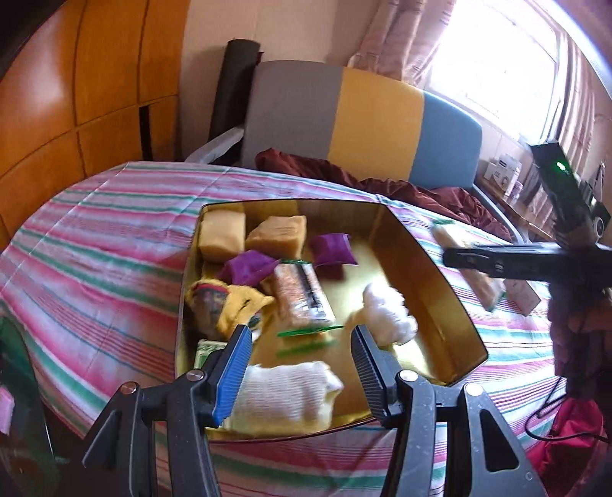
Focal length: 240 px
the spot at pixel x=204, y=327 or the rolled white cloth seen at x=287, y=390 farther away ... The spot at pixel x=204, y=327
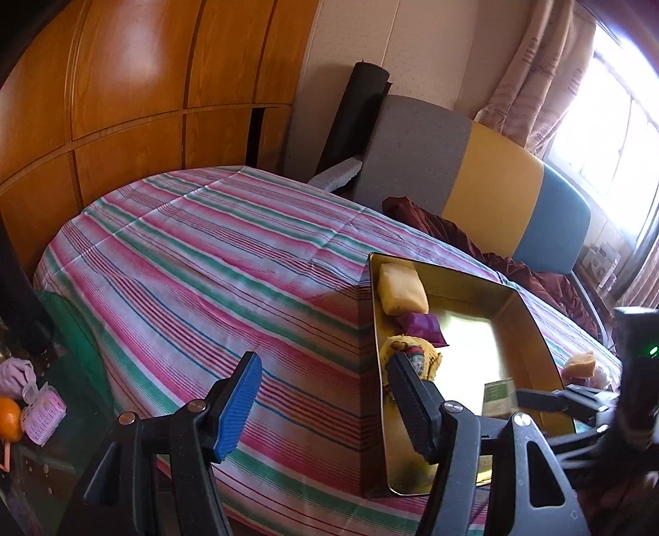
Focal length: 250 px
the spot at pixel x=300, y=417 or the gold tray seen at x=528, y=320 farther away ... The gold tray seen at x=528, y=320
